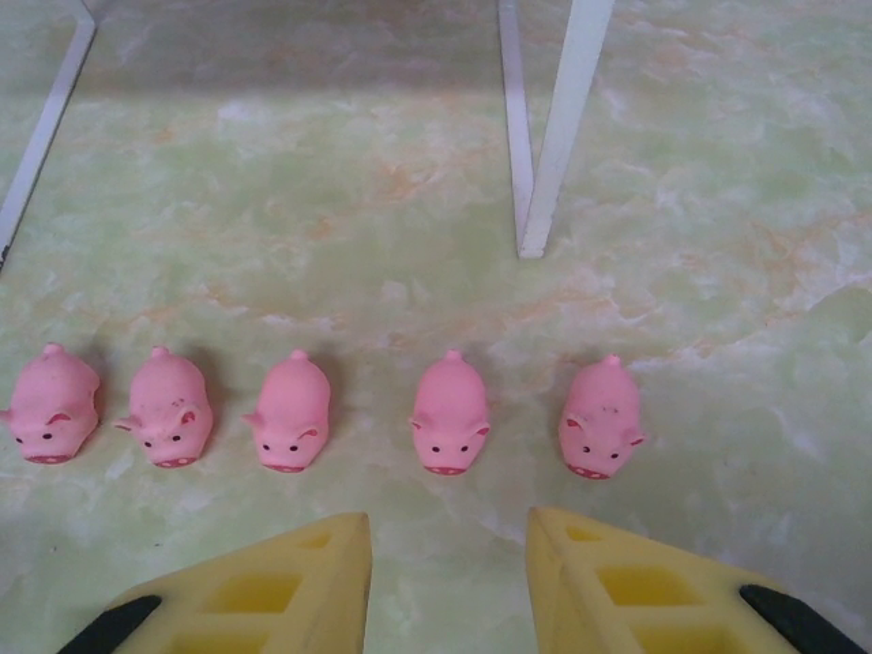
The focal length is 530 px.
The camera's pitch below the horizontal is 65°.
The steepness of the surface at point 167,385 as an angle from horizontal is 12°.
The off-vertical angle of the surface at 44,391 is 82°.
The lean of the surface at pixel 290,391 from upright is 86°.
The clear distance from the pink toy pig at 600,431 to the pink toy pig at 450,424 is 1 inch.
